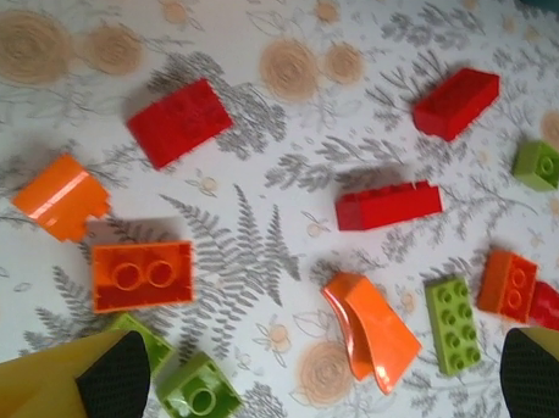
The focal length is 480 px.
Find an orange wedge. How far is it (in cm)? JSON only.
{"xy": [372, 329], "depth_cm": 28.2}
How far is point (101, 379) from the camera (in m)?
0.076
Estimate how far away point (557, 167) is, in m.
0.389
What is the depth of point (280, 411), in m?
0.284
